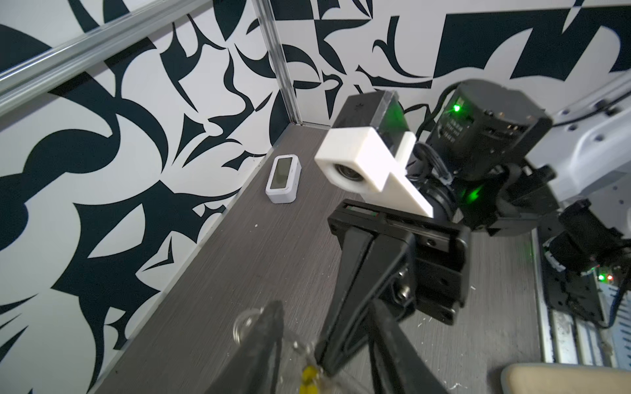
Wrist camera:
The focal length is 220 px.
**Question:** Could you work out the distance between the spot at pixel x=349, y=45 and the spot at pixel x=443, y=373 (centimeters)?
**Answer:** 71.1 cm

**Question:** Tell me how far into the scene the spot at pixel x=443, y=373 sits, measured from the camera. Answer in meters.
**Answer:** 0.356 m

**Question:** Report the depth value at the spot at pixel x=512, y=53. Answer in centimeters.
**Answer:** 47.8 cm

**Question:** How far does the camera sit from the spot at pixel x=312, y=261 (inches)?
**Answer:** 19.8 in

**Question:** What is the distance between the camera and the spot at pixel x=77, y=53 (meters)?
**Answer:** 0.322 m

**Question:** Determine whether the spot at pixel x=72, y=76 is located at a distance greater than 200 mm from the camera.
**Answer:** yes

